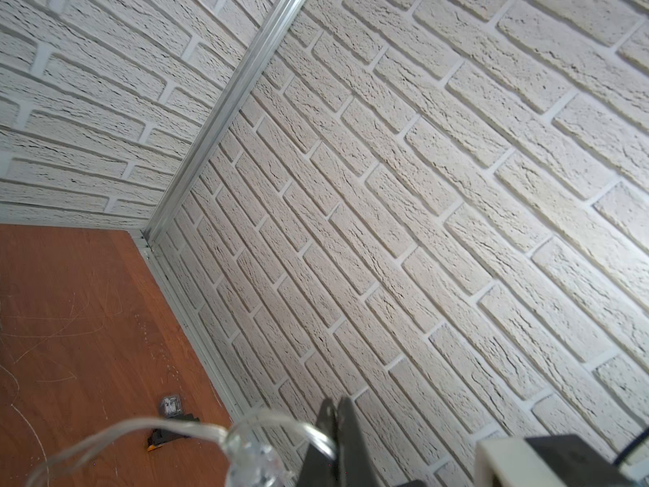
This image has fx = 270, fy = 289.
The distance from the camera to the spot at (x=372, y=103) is 48 centimeters.
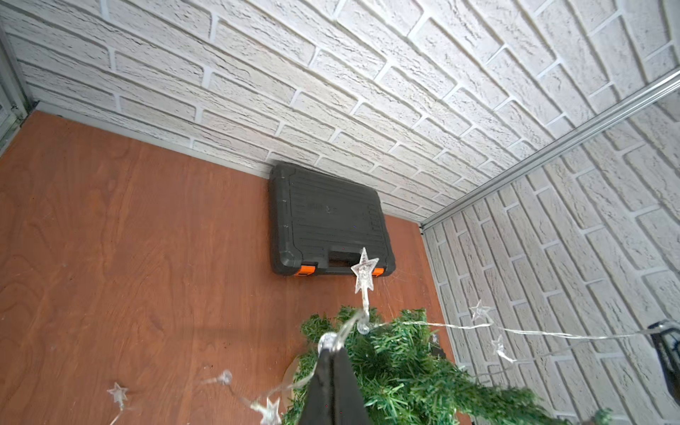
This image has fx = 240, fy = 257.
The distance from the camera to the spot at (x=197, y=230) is 52 centimeters.
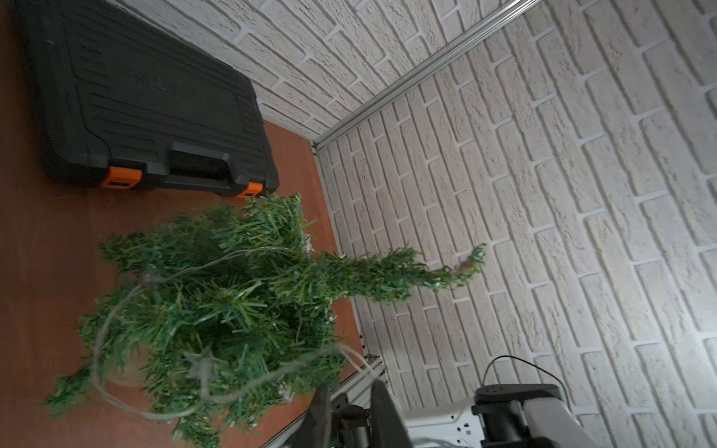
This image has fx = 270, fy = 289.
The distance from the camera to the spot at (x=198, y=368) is 20 centimeters.
